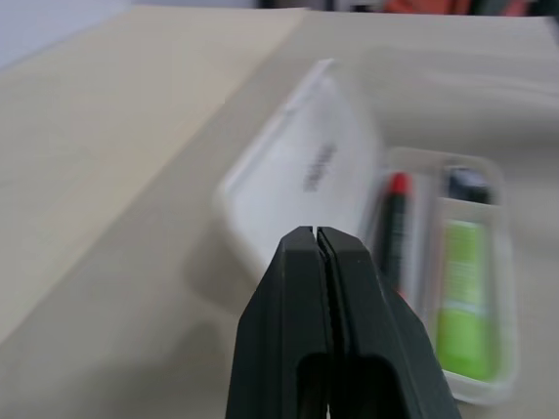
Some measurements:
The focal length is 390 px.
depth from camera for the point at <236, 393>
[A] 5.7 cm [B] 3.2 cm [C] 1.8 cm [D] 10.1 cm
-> A
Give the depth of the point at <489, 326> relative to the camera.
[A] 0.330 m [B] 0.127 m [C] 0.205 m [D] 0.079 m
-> C
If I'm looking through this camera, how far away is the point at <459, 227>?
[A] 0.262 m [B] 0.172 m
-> A
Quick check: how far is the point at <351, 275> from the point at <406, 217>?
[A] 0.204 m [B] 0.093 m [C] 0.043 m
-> A
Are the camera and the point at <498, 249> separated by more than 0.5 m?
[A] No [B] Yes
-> A
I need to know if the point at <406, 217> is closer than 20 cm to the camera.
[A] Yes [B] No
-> B
